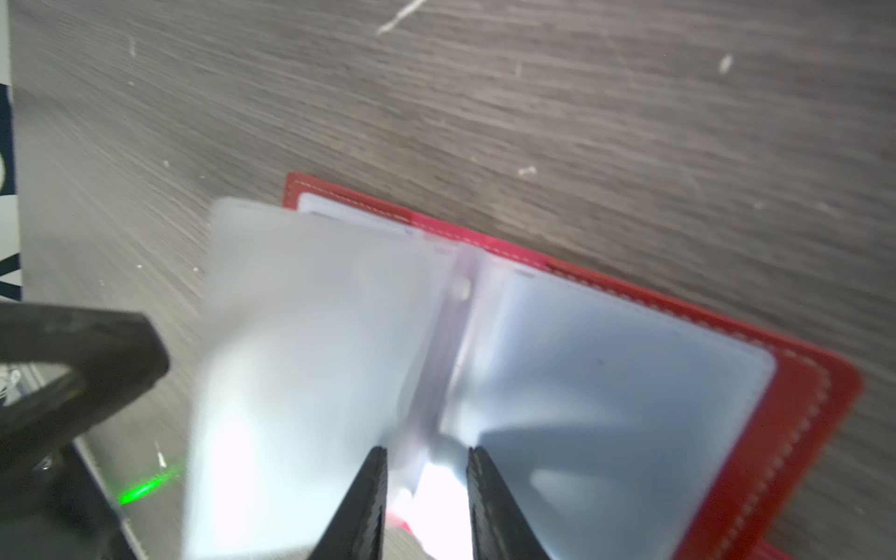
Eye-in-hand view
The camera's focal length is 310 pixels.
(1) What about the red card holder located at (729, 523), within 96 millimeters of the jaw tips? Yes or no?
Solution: yes
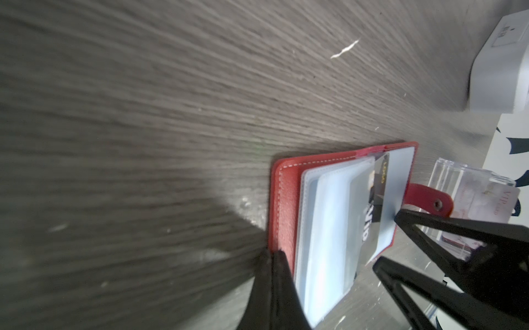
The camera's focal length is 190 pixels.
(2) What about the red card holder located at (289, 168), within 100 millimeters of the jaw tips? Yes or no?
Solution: yes
